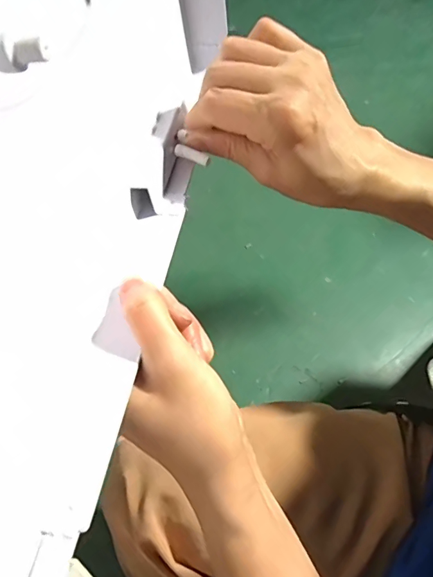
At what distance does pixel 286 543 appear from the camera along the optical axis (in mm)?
234

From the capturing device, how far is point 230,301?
1.027 metres

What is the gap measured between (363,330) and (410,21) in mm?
1234

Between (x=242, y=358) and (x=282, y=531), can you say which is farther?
(x=242, y=358)

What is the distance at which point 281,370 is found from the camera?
0.978 m

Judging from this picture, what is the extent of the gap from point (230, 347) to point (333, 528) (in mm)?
638

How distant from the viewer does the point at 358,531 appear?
14.29 inches

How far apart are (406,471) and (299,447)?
0.101 metres

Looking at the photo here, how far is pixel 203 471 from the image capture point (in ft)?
0.655

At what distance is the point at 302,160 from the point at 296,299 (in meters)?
0.850

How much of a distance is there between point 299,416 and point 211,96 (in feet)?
0.983

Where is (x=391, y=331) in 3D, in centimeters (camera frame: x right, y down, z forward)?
(41.8, 10.4, 105.4)

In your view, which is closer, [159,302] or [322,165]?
[159,302]

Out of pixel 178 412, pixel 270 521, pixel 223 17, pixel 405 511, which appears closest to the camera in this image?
pixel 178 412

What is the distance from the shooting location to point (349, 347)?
3.381 ft

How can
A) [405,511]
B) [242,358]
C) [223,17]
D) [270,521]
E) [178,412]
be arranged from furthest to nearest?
[242,358], [405,511], [223,17], [270,521], [178,412]

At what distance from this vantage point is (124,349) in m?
0.203

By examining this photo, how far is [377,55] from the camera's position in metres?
1.522

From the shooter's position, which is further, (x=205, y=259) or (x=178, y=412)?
(x=205, y=259)

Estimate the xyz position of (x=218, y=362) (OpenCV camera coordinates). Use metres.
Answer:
(0.005, 0.163, 0.975)

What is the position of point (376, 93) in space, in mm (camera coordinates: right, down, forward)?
(502, -611, 1381)

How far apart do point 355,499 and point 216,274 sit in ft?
2.343

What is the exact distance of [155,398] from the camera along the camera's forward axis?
0.197m
